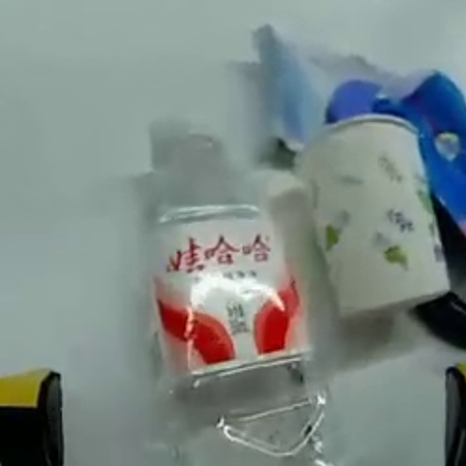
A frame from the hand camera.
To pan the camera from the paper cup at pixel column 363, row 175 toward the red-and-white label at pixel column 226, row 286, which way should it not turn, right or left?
right

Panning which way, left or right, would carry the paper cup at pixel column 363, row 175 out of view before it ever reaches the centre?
left

